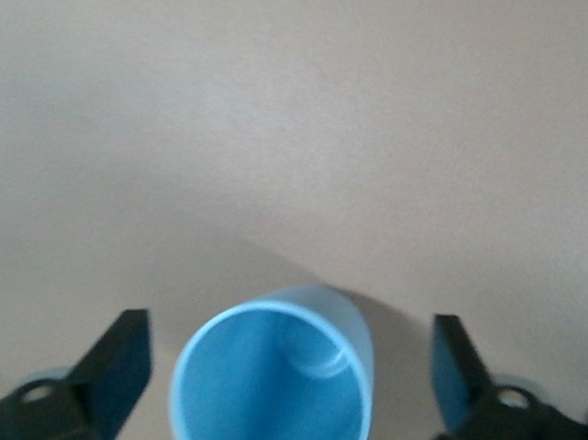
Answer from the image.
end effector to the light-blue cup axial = 10.7 centimetres
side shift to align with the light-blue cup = left 1.7 centimetres
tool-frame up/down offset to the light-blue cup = down 6.9 centimetres
